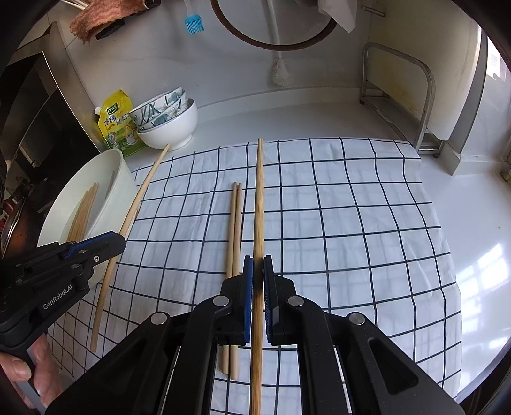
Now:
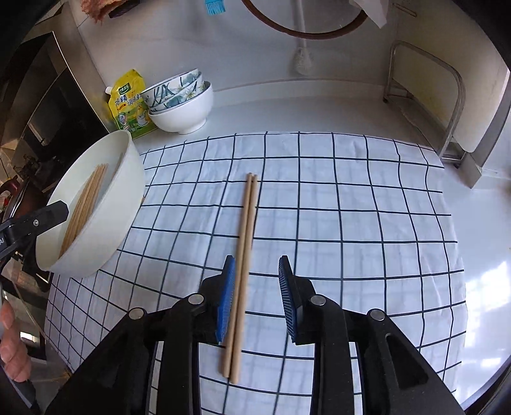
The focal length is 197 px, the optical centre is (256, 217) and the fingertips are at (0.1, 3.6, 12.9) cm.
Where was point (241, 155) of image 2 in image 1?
[226, 166]
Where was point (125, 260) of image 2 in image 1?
[124, 271]
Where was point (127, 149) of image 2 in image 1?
[119, 168]
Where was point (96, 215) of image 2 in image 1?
[92, 232]
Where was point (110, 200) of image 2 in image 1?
[105, 216]
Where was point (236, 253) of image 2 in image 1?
[226, 256]
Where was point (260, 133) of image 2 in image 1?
[242, 145]
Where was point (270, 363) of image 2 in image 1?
[268, 356]
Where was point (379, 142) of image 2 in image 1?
[354, 142]
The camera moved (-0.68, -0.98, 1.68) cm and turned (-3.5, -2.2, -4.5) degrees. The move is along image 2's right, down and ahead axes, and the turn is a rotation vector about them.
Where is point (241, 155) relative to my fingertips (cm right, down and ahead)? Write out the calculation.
Match in image 1: (226, 166)
Lens distortion: small
With the camera's turn undone = (226, 166) rotated by (3.5, 2.2, 4.5) degrees = (238, 151)
Parallax in y = 151 - 155 = -4 px, too small to triangulate
Estimated depth ≈ 27.2 cm
Right of the camera ≈ -2.1 cm
Down from the camera ≈ -9.0 cm
Offset = (right, down, depth) - fingertips = (-2.1, -9.0, 27.2) - (0.1, 3.6, 12.9) = (-2.2, -12.6, 14.3) cm
Between the fingers? no
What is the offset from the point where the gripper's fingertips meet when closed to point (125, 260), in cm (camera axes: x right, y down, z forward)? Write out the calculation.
Match in image 1: (124, 271)
Lens distortion: too large to triangulate
Estimated depth ≈ 22.3 cm
Right of the camera ≈ -18.0 cm
Down from the camera ≈ 5.9 cm
Offset = (right, down, depth) - fingertips = (-18.0, 5.9, 22.3) - (0.1, 3.6, 12.9) = (-18.1, 2.3, 9.4) cm
Between the fingers? no
